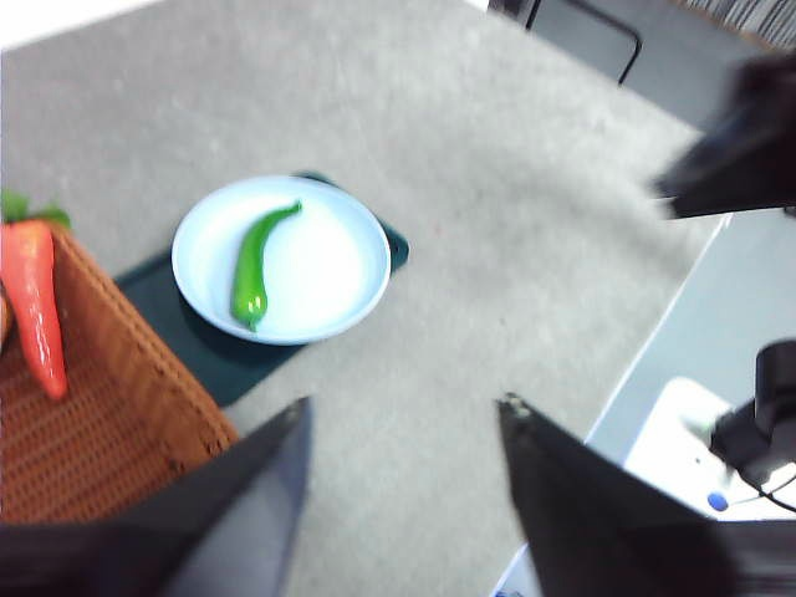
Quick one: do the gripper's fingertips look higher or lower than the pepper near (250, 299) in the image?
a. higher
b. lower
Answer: b. lower
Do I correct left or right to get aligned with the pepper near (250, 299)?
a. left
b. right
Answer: a. left
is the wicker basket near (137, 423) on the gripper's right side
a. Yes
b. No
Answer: b. No
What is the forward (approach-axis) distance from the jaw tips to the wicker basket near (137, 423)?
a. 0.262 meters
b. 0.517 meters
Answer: a. 0.262 meters
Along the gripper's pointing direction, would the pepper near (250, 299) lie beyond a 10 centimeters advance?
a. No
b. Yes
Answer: b. Yes
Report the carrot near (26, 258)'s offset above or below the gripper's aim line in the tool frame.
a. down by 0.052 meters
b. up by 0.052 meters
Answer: a. down by 0.052 meters
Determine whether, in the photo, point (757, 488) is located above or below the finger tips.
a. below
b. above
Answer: a. below
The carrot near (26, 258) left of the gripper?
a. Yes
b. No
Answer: a. Yes
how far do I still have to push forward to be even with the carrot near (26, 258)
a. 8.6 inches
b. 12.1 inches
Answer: b. 12.1 inches
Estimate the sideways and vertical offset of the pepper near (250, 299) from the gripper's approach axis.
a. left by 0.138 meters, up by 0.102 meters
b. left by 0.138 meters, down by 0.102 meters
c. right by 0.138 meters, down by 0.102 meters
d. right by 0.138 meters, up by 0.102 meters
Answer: b. left by 0.138 meters, down by 0.102 meters
